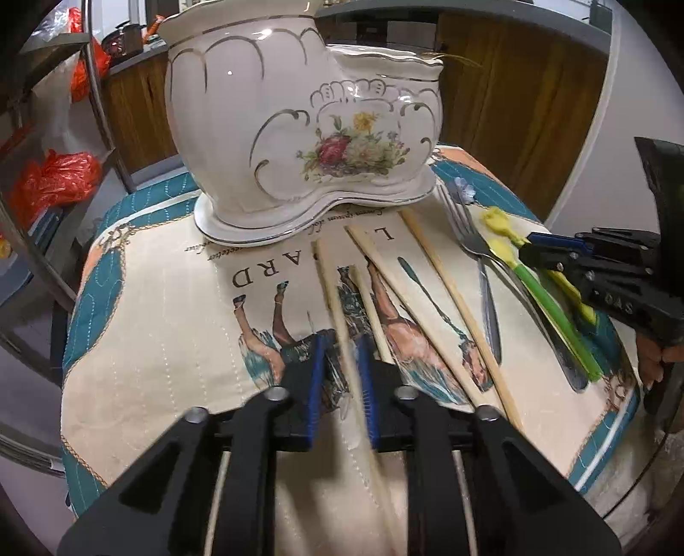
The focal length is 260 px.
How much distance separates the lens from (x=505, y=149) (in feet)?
1.290

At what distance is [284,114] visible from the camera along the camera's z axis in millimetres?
97

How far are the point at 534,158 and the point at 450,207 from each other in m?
0.332

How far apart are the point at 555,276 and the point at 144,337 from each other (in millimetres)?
292

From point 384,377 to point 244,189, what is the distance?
0.362 ft

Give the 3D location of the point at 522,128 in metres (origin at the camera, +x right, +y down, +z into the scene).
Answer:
(0.337, -0.279, 0.334)

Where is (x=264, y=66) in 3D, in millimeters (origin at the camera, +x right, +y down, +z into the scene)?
(-30, -87, 78)

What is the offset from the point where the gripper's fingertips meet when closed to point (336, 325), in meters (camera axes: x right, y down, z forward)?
(-0.001, -0.011, 0.006)

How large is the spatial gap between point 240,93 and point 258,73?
11mm

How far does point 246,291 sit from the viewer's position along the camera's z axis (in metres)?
0.149

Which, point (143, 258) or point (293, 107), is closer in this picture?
point (293, 107)

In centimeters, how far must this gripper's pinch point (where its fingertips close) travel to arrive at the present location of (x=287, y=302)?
3.9

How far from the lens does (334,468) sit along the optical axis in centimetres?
9.2

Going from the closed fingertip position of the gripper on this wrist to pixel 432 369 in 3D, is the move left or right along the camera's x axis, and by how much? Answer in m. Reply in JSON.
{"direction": "right", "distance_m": 0.047}

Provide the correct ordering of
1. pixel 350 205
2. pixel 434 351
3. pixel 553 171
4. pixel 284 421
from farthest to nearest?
pixel 553 171
pixel 350 205
pixel 434 351
pixel 284 421

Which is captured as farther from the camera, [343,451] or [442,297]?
[442,297]

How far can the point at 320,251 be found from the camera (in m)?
0.169

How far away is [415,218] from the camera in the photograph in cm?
19.3

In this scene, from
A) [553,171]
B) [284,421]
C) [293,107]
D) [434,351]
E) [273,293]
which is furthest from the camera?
[553,171]

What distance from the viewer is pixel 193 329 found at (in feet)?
0.432

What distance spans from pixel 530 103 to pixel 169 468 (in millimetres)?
579

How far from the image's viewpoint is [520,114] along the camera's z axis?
320mm

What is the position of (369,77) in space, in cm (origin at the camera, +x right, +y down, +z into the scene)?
(1.6, -10.7, 10.8)

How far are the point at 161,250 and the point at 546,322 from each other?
0.923 feet

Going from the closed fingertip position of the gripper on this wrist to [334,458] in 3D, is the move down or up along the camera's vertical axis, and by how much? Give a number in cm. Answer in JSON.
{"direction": "down", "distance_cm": 4.2}

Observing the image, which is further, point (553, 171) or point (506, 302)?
point (553, 171)

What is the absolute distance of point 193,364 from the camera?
0.119 metres
